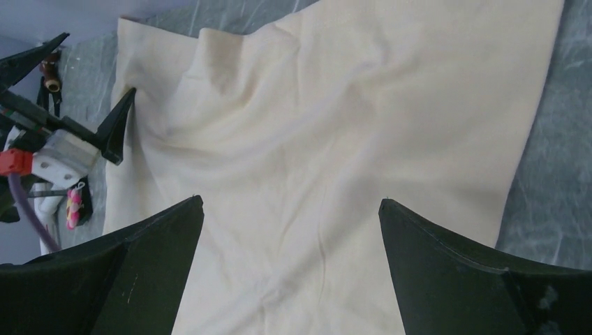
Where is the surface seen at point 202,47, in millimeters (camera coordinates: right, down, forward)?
(-97, -116, 295)

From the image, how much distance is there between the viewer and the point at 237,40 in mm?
279

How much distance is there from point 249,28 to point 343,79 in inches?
4.60

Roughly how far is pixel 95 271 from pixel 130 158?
39.6 cm

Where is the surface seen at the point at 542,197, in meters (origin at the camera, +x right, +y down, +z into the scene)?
(0.113, 0.015, 0.141)

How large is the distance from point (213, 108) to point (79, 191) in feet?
1.352

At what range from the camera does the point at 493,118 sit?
15.2 centimetres

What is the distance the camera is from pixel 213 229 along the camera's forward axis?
299mm

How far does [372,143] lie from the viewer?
7.55 inches

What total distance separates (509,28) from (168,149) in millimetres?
331

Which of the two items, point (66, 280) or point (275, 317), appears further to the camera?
point (275, 317)

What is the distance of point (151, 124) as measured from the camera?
14.86 inches

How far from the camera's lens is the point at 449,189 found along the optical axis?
0.164 metres

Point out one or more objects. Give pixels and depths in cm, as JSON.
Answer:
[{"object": "garment", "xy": [335, 139], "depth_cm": 20.9}]

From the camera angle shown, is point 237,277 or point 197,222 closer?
point 197,222

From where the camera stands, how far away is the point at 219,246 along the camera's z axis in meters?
0.294

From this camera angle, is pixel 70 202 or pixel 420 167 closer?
pixel 420 167

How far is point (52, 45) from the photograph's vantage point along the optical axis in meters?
0.336
